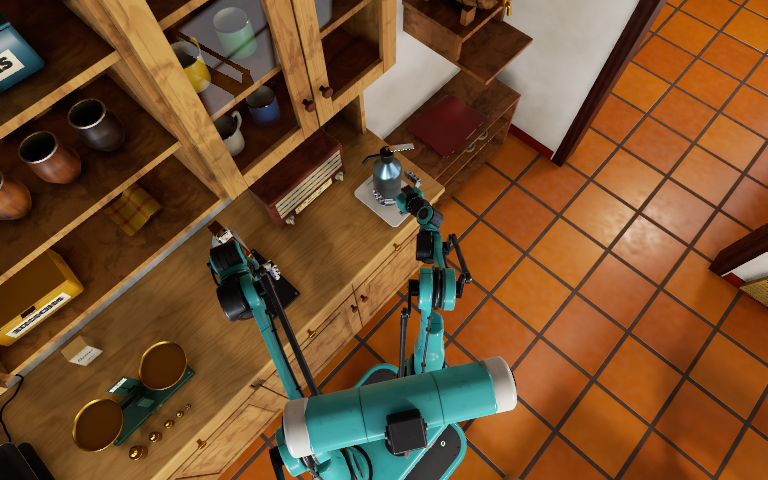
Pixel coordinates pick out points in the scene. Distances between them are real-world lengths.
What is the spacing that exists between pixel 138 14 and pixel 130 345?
1189 millimetres

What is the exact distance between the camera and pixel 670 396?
2.31m

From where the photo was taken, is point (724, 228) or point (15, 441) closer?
point (15, 441)

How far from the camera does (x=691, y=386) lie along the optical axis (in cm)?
232.8

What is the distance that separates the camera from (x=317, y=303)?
162.0 cm

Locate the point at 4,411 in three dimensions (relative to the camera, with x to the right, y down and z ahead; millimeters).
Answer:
(-1204, 544, 1493)

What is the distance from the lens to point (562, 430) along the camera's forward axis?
225.6cm

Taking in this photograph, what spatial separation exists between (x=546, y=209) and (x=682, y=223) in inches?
30.13

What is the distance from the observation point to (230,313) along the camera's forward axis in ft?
3.17

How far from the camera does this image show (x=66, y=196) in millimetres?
953

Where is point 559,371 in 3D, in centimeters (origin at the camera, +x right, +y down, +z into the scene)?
(88.2, 66.1, 236.7)

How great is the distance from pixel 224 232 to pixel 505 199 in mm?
1891

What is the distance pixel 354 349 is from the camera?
2.43 m

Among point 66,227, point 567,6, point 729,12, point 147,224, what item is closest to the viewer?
point 66,227

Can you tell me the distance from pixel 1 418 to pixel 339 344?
124.9cm

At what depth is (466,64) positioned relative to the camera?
1822 mm

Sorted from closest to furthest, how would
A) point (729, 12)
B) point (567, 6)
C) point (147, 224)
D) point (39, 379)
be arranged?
point (147, 224) → point (39, 379) → point (567, 6) → point (729, 12)

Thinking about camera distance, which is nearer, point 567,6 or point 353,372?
point 567,6

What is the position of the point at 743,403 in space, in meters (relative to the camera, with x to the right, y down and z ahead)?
(1.750, 0.796, 2.292)

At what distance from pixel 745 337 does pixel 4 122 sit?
3.05 metres

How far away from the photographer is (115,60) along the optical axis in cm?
78.6

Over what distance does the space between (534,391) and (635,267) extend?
2.984 feet

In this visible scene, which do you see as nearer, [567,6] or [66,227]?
[66,227]
